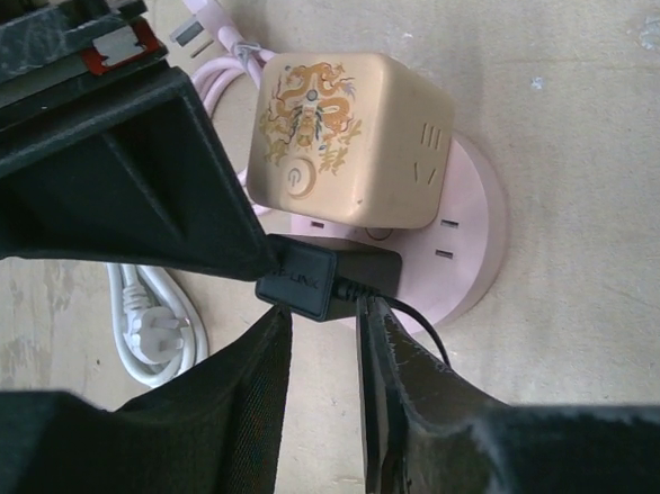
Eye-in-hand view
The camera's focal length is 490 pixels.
To tow the round pink power strip toward the nearer side edge of the picture, do you pull it right?
[A] no
[B] yes
=> B
Suppose each object is pasted where the other one was. Is the round pink power strip now to the right or left of the black adapter plug?
[A] right
[B] left
=> B
